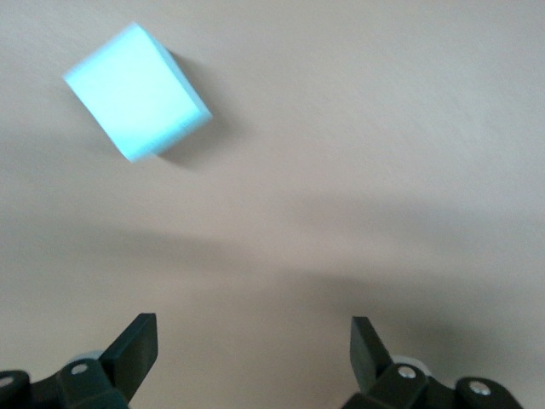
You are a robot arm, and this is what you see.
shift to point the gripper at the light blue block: 8.1 centimeters left, then 13.6 centimeters up
